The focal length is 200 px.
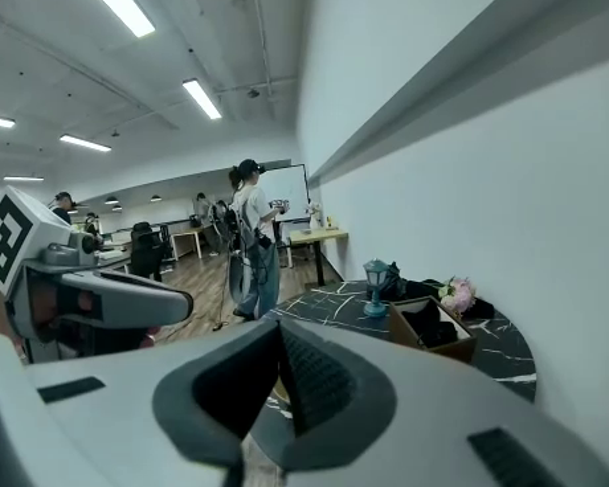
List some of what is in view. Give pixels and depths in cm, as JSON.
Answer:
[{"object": "office", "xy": [204, 274], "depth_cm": 336.7}]

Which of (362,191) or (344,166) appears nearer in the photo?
(362,191)

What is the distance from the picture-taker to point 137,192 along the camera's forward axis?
12.653 feet

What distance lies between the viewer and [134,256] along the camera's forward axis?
156.8 cm

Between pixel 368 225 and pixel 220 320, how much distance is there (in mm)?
1673

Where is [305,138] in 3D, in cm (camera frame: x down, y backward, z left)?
(-164.9, -288.4, -3.7)

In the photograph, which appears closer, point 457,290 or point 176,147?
point 457,290

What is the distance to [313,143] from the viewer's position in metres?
2.346

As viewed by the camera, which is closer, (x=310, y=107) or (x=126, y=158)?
(x=310, y=107)

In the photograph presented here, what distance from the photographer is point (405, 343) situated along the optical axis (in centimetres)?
43.0

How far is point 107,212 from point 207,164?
320.7cm

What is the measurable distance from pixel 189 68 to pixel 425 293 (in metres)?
3.469

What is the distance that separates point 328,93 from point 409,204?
1127 millimetres

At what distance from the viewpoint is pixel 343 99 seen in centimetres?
111.4

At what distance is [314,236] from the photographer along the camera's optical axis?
85.63 inches

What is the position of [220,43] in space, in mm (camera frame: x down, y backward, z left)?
(-2426, -1589, 959)

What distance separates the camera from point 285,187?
10.332 feet

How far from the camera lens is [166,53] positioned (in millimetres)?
1465
